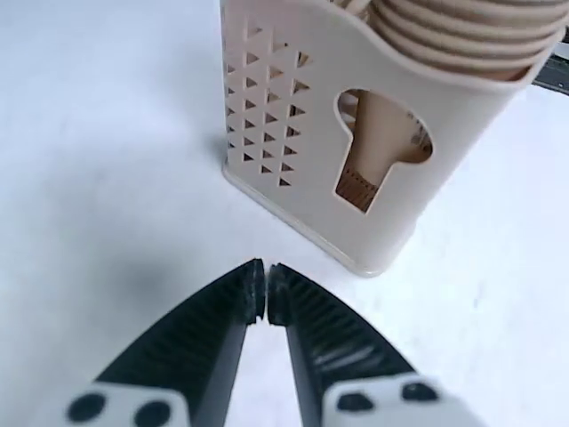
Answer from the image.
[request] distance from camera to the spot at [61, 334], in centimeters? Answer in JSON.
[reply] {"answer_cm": 22.8}
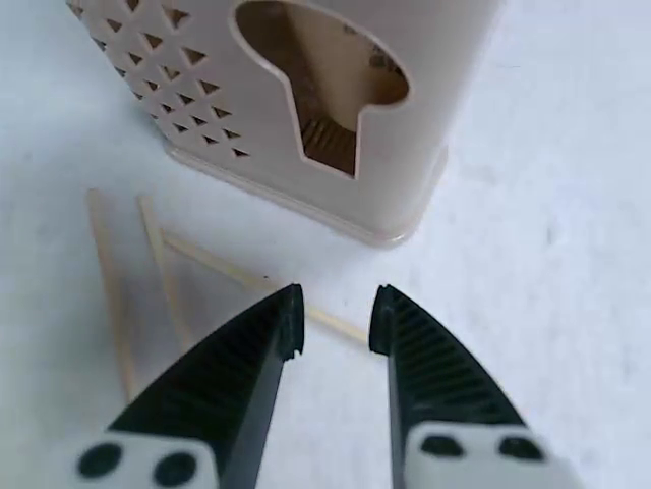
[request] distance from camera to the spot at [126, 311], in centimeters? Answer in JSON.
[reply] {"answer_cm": 21.9}
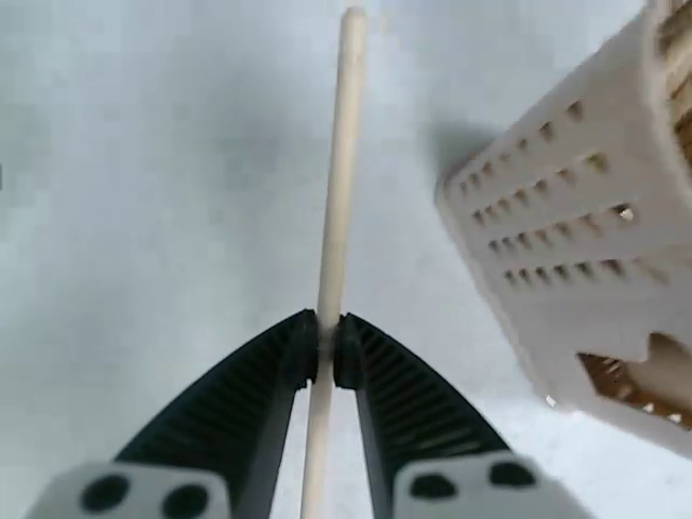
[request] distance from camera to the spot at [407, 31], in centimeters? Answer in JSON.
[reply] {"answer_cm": 25.8}
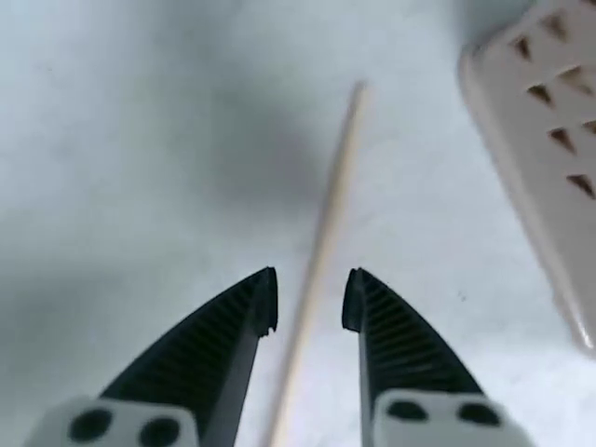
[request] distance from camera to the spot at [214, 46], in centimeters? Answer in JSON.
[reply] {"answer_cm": 15.4}
